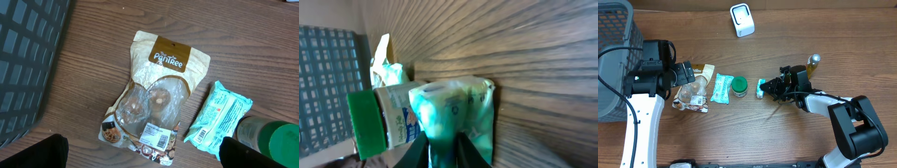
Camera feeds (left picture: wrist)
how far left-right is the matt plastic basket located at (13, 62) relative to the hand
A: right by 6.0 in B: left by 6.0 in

B

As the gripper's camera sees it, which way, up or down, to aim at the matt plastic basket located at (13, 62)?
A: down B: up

B

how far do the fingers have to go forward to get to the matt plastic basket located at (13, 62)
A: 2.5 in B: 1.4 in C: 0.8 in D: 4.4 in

D

